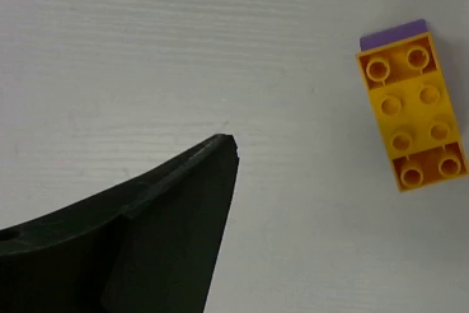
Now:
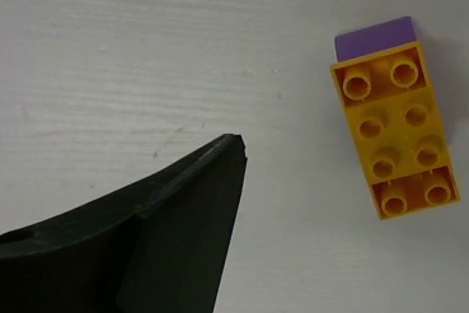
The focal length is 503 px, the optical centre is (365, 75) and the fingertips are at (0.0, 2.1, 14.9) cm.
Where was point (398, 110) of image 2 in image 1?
[413, 90]
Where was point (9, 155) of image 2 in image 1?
[81, 146]
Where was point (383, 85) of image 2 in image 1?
[400, 71]
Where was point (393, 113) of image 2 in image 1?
[409, 94]
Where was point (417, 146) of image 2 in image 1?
[430, 123]
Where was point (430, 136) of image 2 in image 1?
[441, 115]
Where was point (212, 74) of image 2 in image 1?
[256, 72]
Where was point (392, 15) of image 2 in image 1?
[409, 19]
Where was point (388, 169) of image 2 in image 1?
[406, 144]
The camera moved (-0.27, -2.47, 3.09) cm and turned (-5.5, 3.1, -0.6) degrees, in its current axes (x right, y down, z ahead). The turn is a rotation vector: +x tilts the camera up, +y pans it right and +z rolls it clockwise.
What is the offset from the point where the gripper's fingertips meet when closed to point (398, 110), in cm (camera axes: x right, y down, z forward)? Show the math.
Same point in image 1: (413, 90)
Lens distortion: small
With the camera's turn undone = (413, 90) rotated by (5.5, -3.1, 0.6) degrees = (386, 42)
Parallax in y = 42 - 110 = -68 px
Pixels from centre = 42 - 75 = -33 px
Depth = (focal length * move down - pixels from centre * move ahead) / parallax = (503 * (-2.47) - (-33) * 3.09) / (-68) = (-1242.41 - (-101.97)) / (-68) = -1140.44 / (-68) = 16.8 cm
Right of the camera = (x - centre x) * depth / focal length = (398 - 365) * 16.8 / 503 = 1.1 cm
Down from the camera = (y - centre y) * depth / focal length = (110 - 75) * 16.8 / 503 = 1.2 cm
From the fingertips = (right, down, depth) - fingertips = (1.1, 1.2, 16.8) - (0.0, 2.1, 14.9) = (1.1, -0.9, 1.9) cm
Between the fingers? no
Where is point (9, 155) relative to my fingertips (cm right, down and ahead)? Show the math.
Same point in image 1: (81, 146)
Lens distortion: small
With the camera's turn undone = (81, 146) rotated by (5.5, -3.1, 0.6) degrees = (46, 96)
Parallax in y = 96 - 155 = -59 px
Pixels from centre = 96 - 75 = 21 px
Depth = (focal length * move down - pixels from centre * move ahead) / parallax = (503 * (-2.47) - 21 * 3.09) / (-59) = (-1242.41 - 64.89) / (-59) = -1307.3 / (-59) = 22.2 cm
Right of the camera ≈ -15.9 cm
Down from the camera ≈ 3.6 cm
From the fingertips = (right, down, depth) - fingertips = (-15.9, 3.6, 22.2) - (0.0, 2.1, 14.9) = (-15.9, 1.5, 7.3) cm
Between the fingers? no
